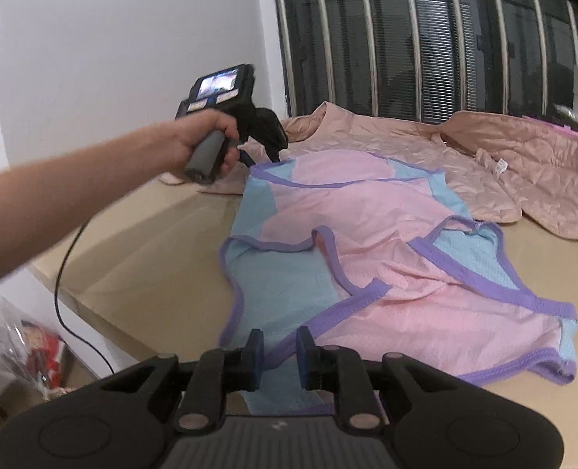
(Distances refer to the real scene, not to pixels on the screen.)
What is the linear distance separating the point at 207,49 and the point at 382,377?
884mm

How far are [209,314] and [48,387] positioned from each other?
1.073 meters

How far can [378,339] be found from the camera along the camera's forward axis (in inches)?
6.53

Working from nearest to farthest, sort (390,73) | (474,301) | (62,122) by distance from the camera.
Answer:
(474,301)
(62,122)
(390,73)

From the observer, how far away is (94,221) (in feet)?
1.427

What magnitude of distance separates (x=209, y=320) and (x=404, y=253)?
16.4cm

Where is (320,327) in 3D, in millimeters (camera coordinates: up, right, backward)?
(-54, 19, -164)

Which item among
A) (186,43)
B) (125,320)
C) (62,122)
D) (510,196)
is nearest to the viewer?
(125,320)

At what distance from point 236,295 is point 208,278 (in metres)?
0.045

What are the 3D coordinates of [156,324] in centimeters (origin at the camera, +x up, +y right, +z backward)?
(-6.7, -10.2, -20.0)

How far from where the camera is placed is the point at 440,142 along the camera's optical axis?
66.9cm

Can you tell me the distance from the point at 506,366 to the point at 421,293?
0.082 metres

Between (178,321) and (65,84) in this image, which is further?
(65,84)

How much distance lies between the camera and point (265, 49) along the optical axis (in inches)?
36.53

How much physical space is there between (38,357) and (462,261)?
1295mm

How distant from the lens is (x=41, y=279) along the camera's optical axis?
31.2 centimetres

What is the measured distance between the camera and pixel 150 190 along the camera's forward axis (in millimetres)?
539

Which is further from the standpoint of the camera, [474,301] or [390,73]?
[390,73]

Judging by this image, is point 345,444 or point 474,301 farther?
point 474,301

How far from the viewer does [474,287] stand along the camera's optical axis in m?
0.191

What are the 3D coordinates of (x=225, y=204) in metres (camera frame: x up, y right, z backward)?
(0.042, -0.089, -0.402)

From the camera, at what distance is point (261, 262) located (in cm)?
24.8

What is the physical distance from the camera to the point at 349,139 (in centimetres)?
71.8
